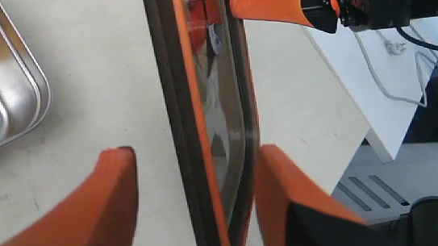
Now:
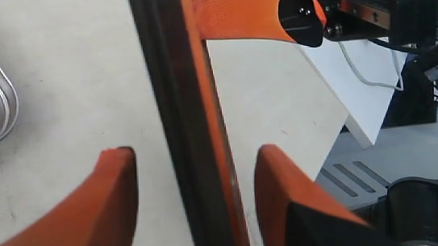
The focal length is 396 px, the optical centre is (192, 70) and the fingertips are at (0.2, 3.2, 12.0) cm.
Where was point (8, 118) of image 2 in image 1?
[39, 110]
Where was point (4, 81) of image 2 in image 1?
[37, 73]
